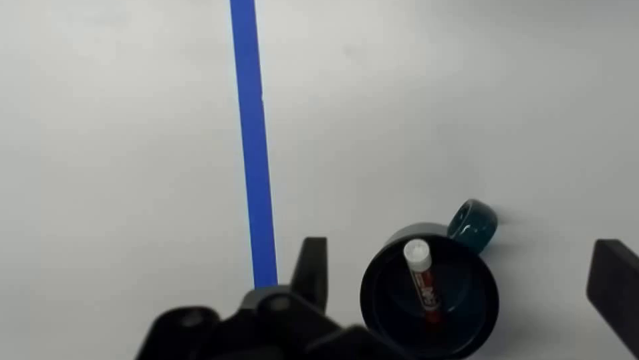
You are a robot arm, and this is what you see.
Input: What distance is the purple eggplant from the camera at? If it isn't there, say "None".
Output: None
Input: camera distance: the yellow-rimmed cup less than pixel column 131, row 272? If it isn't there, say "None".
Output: None
